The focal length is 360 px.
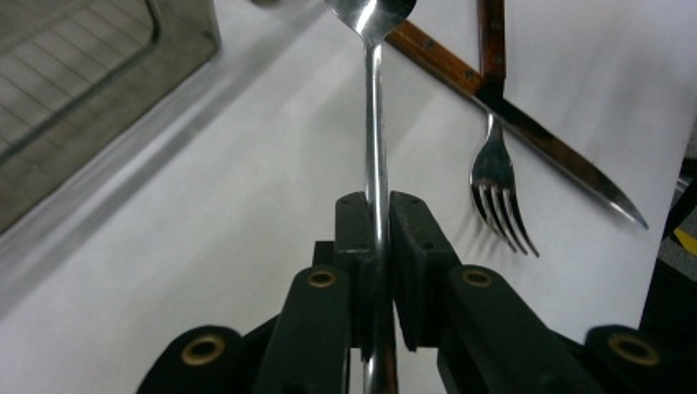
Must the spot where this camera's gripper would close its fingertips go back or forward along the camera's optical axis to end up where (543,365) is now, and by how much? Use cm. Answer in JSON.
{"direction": "back", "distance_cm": 7.2}

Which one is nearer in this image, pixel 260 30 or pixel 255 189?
pixel 255 189

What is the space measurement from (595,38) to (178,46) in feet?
0.832

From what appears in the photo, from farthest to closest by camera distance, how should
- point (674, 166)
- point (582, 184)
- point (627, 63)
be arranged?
point (627, 63)
point (674, 166)
point (582, 184)

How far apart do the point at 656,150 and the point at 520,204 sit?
4.00 inches

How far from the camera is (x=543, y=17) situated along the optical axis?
0.233 meters

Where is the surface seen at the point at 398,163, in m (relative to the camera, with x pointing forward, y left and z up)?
(0.177, -0.025, 0.017)

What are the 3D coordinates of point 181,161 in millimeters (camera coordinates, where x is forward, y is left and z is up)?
(160, 75, 16)

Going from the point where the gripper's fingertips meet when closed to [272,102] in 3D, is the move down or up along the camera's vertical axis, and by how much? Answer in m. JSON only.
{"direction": "up", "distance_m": 0.055}

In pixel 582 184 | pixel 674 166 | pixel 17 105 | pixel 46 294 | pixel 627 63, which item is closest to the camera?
pixel 17 105

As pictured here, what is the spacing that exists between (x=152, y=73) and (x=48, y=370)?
4.70 inches

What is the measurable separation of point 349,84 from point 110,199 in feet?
0.409

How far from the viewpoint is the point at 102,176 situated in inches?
5.99

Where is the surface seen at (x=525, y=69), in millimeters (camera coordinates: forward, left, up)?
(213, -106, 77)

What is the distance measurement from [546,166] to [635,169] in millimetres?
56

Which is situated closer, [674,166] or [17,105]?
[17,105]

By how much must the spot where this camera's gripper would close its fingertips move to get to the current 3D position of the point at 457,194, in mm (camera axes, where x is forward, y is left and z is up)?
(62, -44, 9)

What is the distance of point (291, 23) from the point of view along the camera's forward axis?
0.653 feet

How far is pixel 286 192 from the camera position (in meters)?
0.163

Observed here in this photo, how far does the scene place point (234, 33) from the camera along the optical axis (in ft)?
0.626

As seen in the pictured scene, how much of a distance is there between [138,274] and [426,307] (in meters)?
0.124

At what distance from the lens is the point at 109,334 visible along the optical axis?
13.2 centimetres

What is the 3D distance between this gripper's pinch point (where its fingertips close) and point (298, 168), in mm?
67

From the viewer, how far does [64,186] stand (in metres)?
0.148

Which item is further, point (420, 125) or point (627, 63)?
point (627, 63)

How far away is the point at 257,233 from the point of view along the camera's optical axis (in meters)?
0.154

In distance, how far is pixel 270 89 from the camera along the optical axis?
0.181 metres
